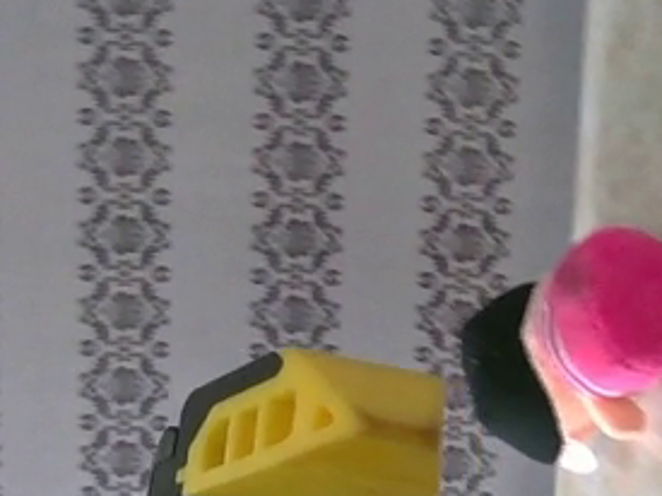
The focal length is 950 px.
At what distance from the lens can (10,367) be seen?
73.4cm

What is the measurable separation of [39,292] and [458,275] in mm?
331

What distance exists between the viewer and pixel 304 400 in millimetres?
172

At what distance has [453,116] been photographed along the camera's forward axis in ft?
2.493

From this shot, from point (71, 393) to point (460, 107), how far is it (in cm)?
38.1

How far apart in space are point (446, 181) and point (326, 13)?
0.159 meters

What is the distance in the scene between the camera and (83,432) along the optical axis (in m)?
0.742

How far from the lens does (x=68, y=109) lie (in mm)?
734

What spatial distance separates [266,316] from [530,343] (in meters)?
0.255

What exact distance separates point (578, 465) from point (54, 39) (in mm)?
490

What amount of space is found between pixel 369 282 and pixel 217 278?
12.0cm

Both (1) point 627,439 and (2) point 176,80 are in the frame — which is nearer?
(1) point 627,439

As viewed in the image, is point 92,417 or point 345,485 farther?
point 92,417

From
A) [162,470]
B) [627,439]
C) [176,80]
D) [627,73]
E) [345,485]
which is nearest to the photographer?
[345,485]

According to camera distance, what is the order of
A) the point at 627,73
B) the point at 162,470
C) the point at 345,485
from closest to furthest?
the point at 345,485, the point at 162,470, the point at 627,73

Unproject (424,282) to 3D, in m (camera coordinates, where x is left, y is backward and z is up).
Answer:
(-0.074, -0.762, -0.029)

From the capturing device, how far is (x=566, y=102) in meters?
0.765

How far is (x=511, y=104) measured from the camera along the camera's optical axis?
76.3 centimetres

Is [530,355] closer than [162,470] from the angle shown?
No

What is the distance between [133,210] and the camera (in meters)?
0.741

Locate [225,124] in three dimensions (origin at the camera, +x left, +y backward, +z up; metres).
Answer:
(0.083, -0.746, 0.094)

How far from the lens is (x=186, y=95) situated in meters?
0.742

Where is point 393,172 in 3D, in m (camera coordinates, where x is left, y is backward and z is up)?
(-0.048, -0.758, 0.058)
